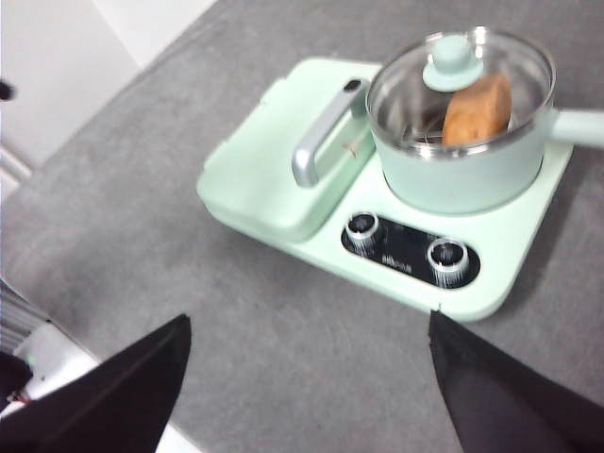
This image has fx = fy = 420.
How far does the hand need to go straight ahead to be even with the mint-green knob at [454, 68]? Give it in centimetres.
27 cm

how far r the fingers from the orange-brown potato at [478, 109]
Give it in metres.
0.31 m

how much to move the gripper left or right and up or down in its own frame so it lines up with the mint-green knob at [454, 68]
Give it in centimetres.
12 cm to the right, then 7 cm up

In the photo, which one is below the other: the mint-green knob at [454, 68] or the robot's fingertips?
the robot's fingertips

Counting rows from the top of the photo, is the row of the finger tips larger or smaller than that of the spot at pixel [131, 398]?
smaller

